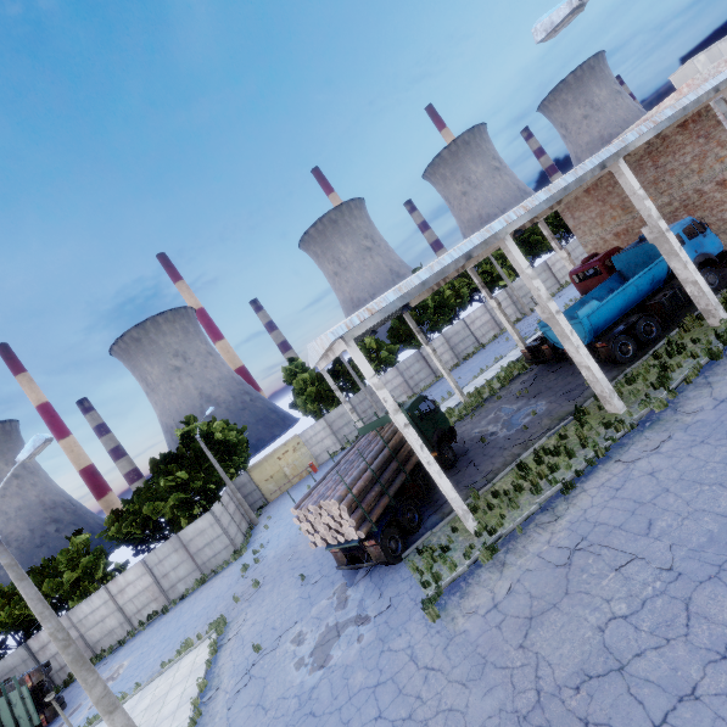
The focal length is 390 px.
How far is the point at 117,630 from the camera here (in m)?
26.7

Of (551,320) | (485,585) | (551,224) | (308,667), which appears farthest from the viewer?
(551,224)

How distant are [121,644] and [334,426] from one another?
72.5 ft

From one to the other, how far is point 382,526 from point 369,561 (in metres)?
1.73

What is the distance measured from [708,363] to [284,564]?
20.9 meters

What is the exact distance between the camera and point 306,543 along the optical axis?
21973mm

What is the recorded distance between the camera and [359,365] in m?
12.9

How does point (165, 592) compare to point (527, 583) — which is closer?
point (527, 583)

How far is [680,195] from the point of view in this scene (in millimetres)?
21423

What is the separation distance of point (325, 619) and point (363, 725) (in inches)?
200

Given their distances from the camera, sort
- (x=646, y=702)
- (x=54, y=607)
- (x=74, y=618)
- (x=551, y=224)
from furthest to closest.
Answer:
(x=551, y=224)
(x=54, y=607)
(x=74, y=618)
(x=646, y=702)

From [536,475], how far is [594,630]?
628cm

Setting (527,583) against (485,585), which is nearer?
(527,583)

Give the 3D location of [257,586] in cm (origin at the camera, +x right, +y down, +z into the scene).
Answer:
(-550, 1154, 2036)

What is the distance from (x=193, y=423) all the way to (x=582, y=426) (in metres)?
36.6

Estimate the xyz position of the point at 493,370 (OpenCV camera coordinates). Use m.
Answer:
(10.14, 0.55, 30.65)

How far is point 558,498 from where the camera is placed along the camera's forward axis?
12377 millimetres

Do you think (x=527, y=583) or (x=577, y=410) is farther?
(x=577, y=410)

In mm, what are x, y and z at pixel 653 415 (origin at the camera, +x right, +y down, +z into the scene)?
(9613, 1729, 13216)

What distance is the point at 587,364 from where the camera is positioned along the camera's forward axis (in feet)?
47.3

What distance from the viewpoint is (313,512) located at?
48.3 feet

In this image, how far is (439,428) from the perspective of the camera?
63.7 feet

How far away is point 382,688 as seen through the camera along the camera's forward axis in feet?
32.6
